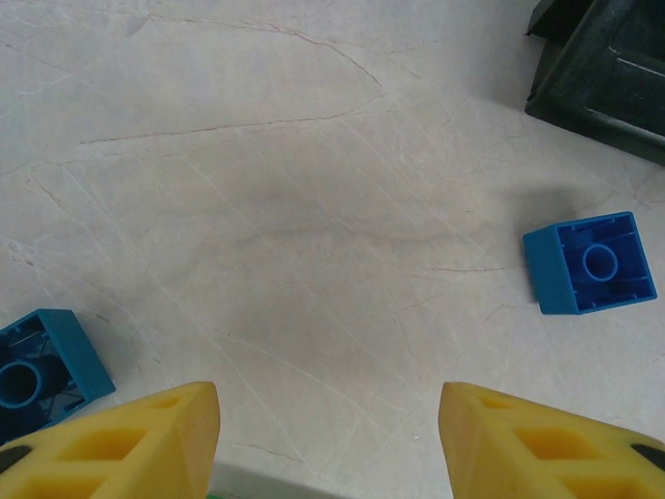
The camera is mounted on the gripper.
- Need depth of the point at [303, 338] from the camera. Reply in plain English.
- About 14.8 centimetres from the camera.
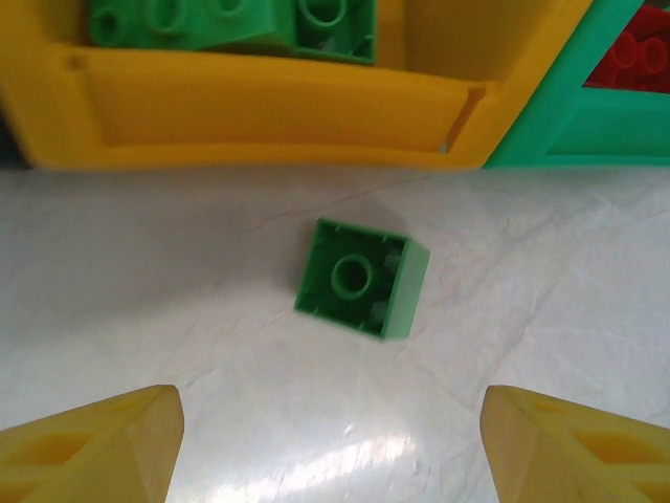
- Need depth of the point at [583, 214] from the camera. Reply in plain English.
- About 18.0 centimetres from the camera.
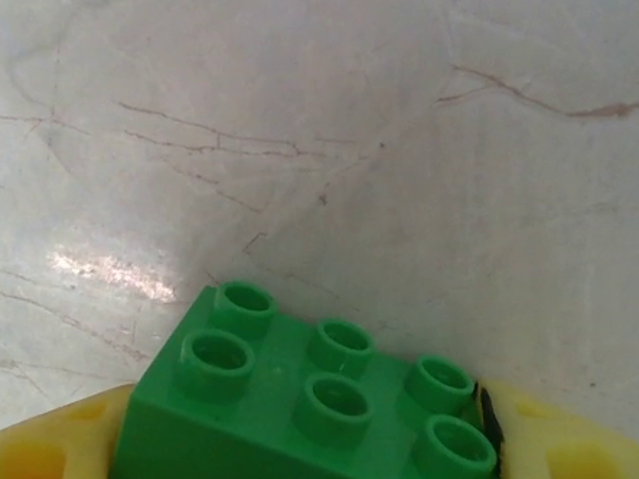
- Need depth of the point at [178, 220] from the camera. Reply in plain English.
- About 9.6 centimetres from the camera.
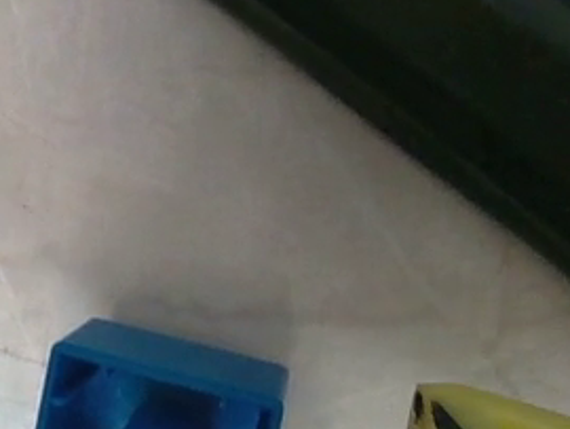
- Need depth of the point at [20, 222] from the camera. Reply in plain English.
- About 13.4 centimetres from the camera.
